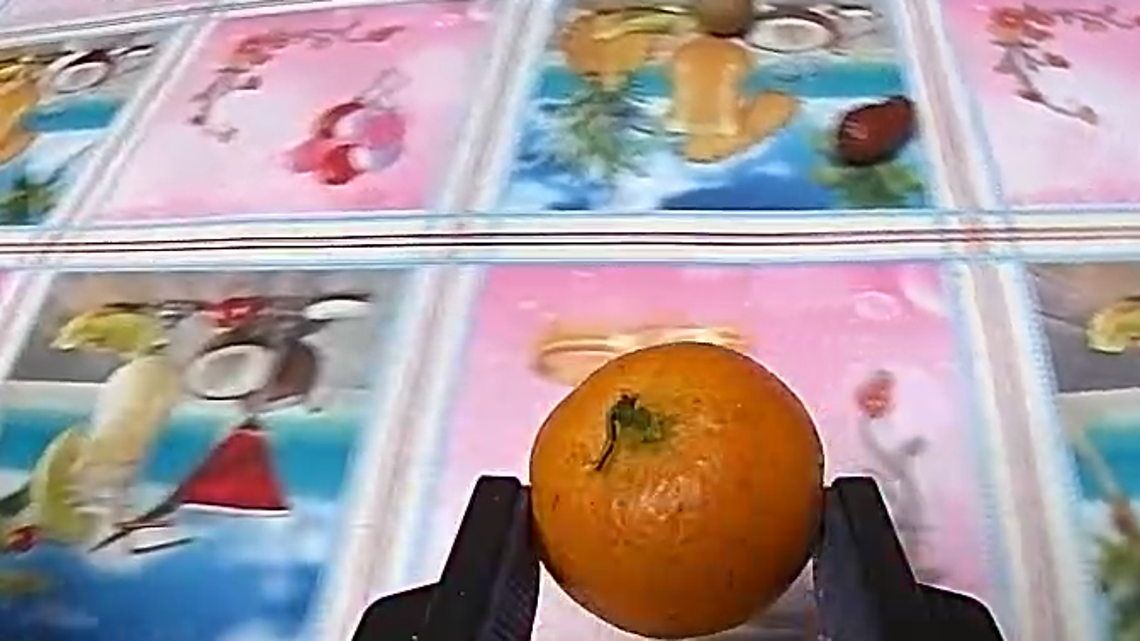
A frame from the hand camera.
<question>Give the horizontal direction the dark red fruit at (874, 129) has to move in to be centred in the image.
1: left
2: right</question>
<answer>1</answer>
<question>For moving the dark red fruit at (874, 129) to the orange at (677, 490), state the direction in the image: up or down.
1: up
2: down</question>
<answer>2</answer>
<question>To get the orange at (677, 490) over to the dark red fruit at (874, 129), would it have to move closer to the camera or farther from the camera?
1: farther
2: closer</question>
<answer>1</answer>
